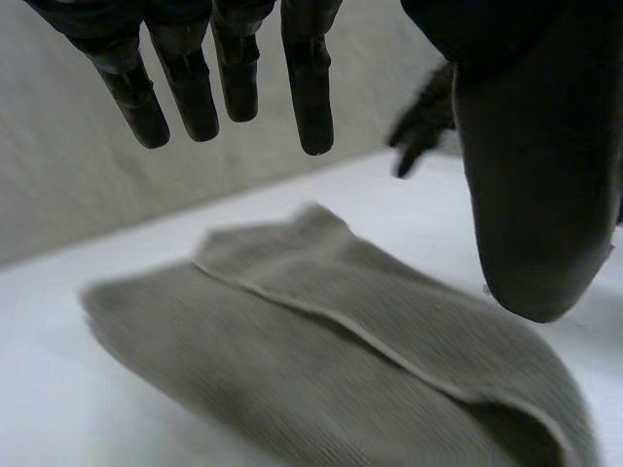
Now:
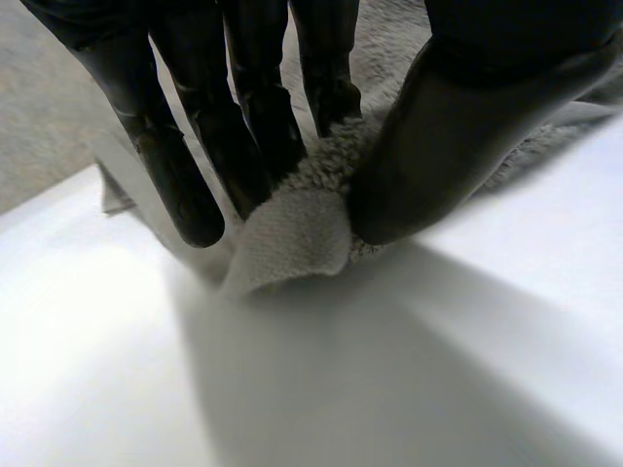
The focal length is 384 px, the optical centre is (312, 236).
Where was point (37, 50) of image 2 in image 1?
out of view
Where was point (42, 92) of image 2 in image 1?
out of view
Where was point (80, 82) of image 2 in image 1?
out of view
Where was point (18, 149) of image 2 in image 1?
out of view
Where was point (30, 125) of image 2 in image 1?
out of view
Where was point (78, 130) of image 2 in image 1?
out of view
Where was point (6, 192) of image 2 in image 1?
out of view
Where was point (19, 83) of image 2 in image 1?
out of view
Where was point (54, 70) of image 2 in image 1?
out of view
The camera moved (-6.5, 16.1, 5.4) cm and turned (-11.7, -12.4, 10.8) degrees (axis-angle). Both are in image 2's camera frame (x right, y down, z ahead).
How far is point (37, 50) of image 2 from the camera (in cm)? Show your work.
Match in image 1: out of view, so can't triangulate
Depth ≈ 51.1 cm
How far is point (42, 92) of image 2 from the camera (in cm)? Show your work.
Match in image 1: out of view, so can't triangulate
Depth ≈ 52.8 cm
